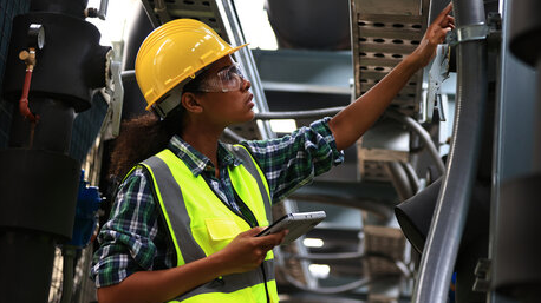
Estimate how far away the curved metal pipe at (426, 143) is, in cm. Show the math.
Edges: (391, 111), (444, 173)
Physical size ≈ 34.7 cm
Size in pixels = √((444 - 391)² + (173 - 111)²) = 82 px
Focal length ≈ 840 px
Depth = focal length · physical size / size in pixels = 840 · 34.7 / 82 = 355.5 cm
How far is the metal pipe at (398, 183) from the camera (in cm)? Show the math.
Edges: (390, 161), (406, 199)
Physical size ≈ 21.8 cm
Size in pixels = √((406 - 390)² + (199 - 161)²) = 41 px
Depth = focal length · physical size / size in pixels = 840 · 21.8 / 41 = 446.6 cm
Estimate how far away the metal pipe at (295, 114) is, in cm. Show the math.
Edges: (255, 118), (340, 111)
Physical size ≈ 35.4 cm
Size in pixels = √((340 - 255)² + (118 - 111)²) = 85 px
Depth = focal length · physical size / size in pixels = 840 · 35.4 / 85 = 349.8 cm
